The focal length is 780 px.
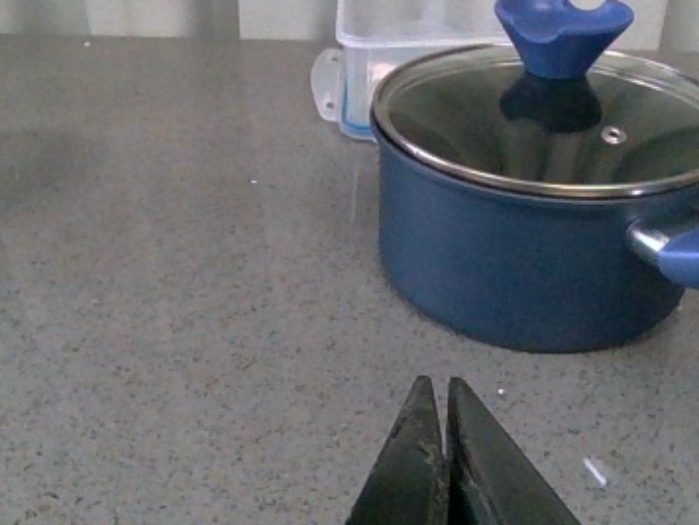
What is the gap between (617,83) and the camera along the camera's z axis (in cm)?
39.2

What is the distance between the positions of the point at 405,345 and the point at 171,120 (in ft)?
1.003

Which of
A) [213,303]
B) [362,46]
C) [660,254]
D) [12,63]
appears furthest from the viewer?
[12,63]

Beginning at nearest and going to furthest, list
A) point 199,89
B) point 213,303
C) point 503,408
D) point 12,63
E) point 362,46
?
point 503,408
point 213,303
point 362,46
point 199,89
point 12,63

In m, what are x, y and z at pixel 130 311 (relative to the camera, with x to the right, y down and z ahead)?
(-0.108, 0.024, 0.389)

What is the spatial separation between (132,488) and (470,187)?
0.573ft

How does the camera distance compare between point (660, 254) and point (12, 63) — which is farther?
point (12, 63)

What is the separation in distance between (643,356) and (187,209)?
26.9 cm

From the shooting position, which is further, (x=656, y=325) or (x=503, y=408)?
(x=656, y=325)

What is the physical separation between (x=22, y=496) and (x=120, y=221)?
0.200 metres

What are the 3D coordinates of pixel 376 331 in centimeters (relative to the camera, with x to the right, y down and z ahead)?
(1.3, 3.2, 37.4)

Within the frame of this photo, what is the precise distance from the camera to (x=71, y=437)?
320mm

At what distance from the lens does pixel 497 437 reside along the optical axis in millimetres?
88

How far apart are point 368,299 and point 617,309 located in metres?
0.120

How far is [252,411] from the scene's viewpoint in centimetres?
33.2

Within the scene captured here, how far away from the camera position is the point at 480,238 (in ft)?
1.088

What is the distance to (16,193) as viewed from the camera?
0.489m

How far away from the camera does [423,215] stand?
0.348 metres

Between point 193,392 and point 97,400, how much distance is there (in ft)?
0.134

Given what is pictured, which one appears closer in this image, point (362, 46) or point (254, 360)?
point (254, 360)

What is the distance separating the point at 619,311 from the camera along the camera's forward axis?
13.60 inches

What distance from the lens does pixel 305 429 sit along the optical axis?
323 mm

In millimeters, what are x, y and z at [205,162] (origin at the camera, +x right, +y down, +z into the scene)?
(-97, -68, 526)
